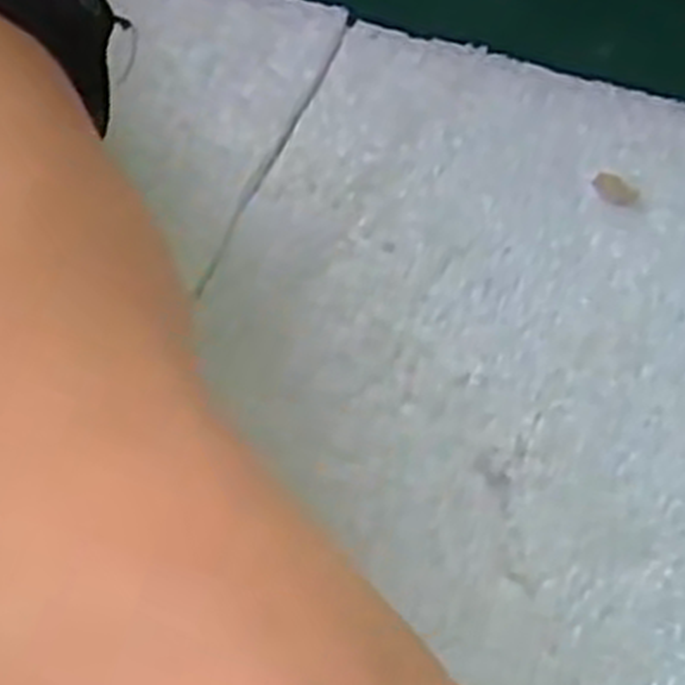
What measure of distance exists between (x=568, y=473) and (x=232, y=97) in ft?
0.28

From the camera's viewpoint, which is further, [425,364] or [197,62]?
[197,62]

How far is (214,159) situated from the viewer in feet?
0.66

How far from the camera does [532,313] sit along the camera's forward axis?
0.19m

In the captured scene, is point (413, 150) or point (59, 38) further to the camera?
point (413, 150)

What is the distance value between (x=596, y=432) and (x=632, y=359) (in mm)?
14

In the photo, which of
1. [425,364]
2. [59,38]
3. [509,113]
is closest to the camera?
[59,38]

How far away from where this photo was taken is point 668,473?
179 millimetres

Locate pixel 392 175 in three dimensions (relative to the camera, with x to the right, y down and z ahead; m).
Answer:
(0.008, -0.028, 0.201)

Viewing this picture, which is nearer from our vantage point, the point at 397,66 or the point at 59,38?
the point at 59,38

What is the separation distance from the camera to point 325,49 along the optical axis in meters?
0.21

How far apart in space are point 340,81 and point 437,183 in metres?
0.03

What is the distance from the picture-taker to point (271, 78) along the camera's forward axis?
0.688ft

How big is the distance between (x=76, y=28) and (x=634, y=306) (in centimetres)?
9.6

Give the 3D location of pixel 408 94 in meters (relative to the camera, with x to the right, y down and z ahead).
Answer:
(0.012, -0.044, 0.211)

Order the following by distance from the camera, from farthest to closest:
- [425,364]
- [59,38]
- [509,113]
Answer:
1. [509,113]
2. [425,364]
3. [59,38]

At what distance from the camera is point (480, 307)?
192 millimetres

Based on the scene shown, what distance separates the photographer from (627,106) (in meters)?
0.21

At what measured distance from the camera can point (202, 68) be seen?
21.1 centimetres

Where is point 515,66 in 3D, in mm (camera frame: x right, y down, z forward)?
(31, -50, 215)

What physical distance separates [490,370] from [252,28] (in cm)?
7.9

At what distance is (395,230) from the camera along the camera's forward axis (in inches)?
7.75

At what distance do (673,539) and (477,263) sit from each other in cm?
5.2
